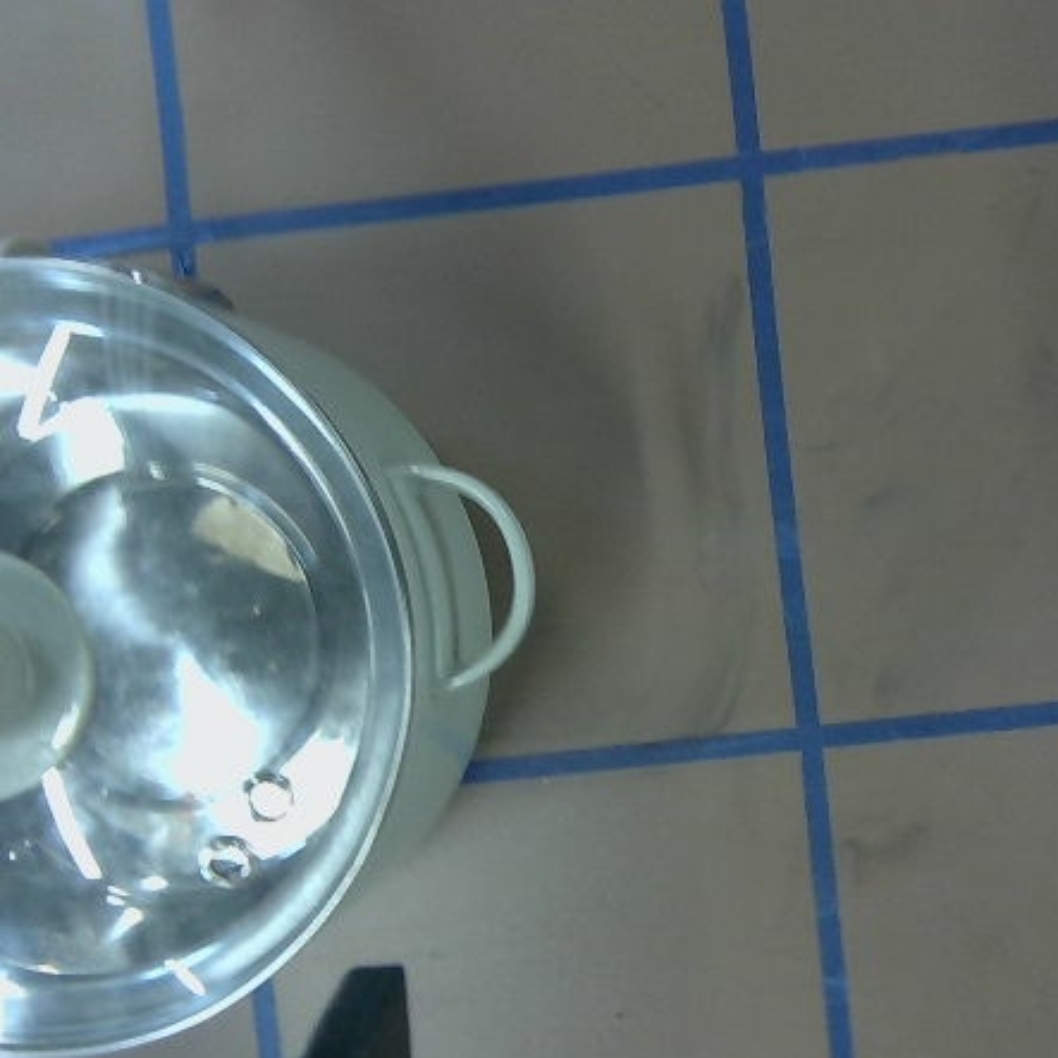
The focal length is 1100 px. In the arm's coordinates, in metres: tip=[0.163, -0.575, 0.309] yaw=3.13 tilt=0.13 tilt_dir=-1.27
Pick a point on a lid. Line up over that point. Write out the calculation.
Lid: at (149, 622)
Spot straight below the gripper: (717, 733)
Offset right in the picture ≈ -0.206 m
Offset up in the picture ≈ 0.052 m
Picture right, in the arm's axes = (cos(yaw), sin(yaw)) = (cos(3.13), sin(3.13)) = (-1.000, 0.012)
Picture up, in the arm's axes = (-sin(yaw), cos(yaw)) = (-0.012, -1.000)
Move = offset right * picture right + offset up * picture up = -0.206 * (-1.000, 0.012) + 0.052 * (-0.012, -1.000) = (0.205, -0.054) m
Target = tip + move = (0.163, -0.575) + (0.205, -0.054) = (0.368, -0.629) m
Length of the move = sqrt(0.205^2 + (-0.054)^2) = 0.212 m
Lined up already (within 0.02 m)? 0.212 >= 0.02, so no
